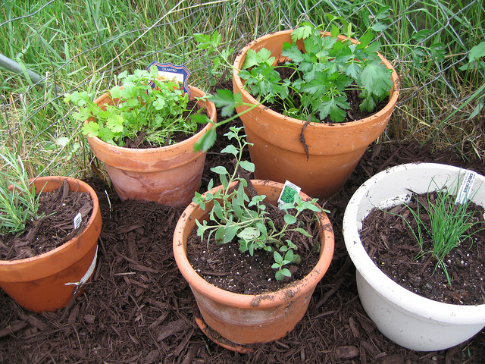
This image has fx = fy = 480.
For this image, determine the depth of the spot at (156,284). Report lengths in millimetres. 900
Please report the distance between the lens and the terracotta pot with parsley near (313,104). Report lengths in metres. 0.844
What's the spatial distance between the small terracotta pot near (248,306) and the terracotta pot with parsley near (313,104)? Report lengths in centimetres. 37.0
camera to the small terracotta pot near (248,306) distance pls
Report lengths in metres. 0.703
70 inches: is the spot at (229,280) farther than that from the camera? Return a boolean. false
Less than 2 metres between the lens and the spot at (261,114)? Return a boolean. true
